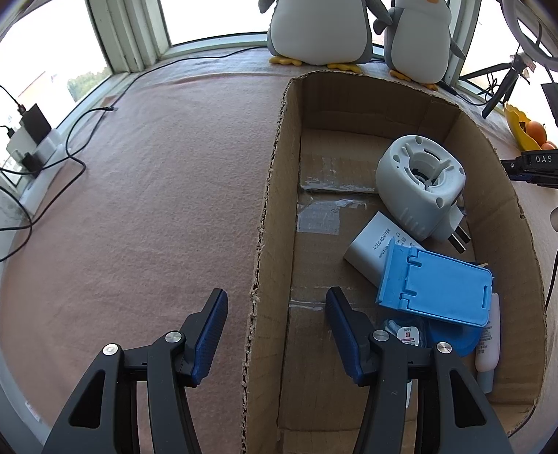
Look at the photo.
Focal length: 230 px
Measured from the camera, the spot at pixel [141, 112] is 0.255 m away.
Looking through the camera, the spot at pixel [330, 62] is about 0.290 m away.
Seen from the camera, the spot at pixel [179, 354] lies at a depth of 0.069 m.
The direct distance between the spot at pixel [363, 190] and the spot at pixel [330, 62] works out to 0.274 m.
The spot at pixel [199, 221] is at a depth of 0.160 m.
The spot at pixel [365, 62] appears at a camera distance of 0.292 m.
